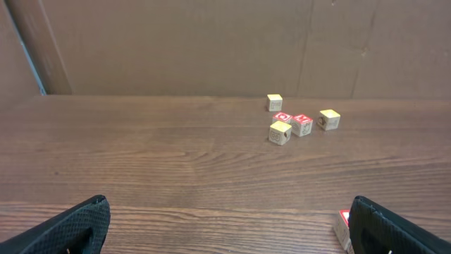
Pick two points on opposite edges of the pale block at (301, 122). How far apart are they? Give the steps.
Actual size ≈ 4.2 cm
Opposite edges: (301, 114), (301, 135)
Apparent size = 135 − 114 = 21 px
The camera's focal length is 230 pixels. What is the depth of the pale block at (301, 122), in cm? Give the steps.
Depth = focal length × actual size ÷ apparent size = 230 × 4.2 ÷ 21 = 46.0 cm
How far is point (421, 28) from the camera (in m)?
0.518
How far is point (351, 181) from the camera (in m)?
0.342
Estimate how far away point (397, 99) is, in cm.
60.5
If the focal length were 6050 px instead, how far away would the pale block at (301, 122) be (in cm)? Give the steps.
Depth = focal length × actual size ÷ apparent size = 6050 × 4.2 ÷ 21 = 1210.0 cm
